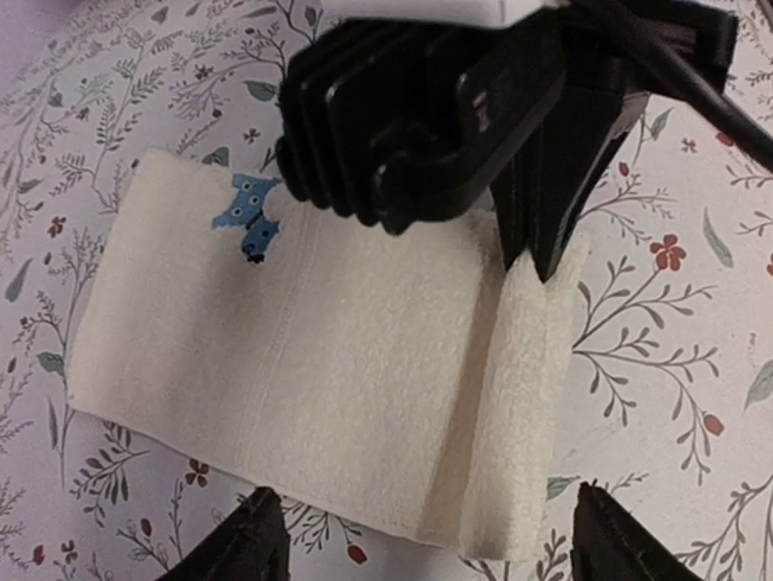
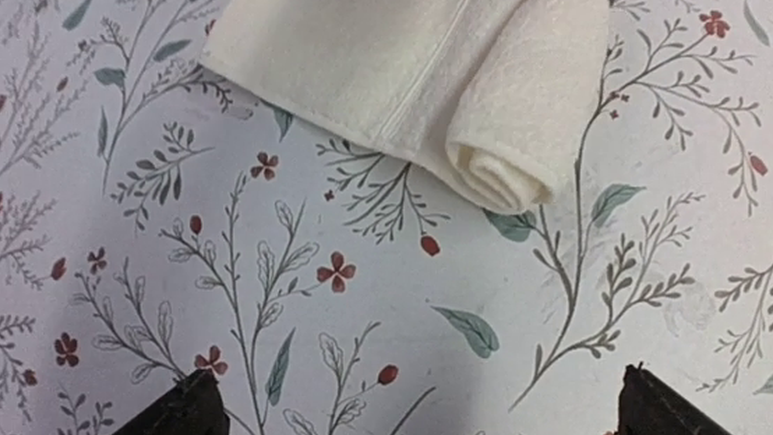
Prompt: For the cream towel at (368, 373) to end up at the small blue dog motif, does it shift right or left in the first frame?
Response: left

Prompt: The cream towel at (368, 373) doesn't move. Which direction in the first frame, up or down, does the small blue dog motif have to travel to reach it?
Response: down

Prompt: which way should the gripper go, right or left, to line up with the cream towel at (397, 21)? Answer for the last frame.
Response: left

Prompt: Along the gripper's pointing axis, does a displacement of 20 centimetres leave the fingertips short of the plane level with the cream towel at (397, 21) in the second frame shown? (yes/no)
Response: no

